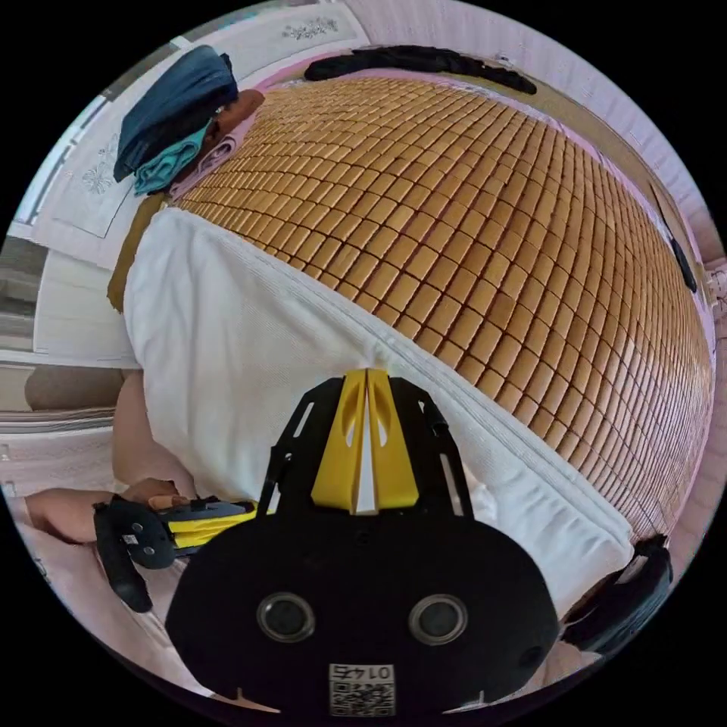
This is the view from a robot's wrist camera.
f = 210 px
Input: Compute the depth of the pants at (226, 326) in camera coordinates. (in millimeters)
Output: 207
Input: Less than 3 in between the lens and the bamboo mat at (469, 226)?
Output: No.
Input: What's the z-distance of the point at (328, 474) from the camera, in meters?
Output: 0.065
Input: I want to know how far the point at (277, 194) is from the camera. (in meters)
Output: 0.219
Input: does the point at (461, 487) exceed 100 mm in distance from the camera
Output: No.
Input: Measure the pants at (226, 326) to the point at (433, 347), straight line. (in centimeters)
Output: 22.0
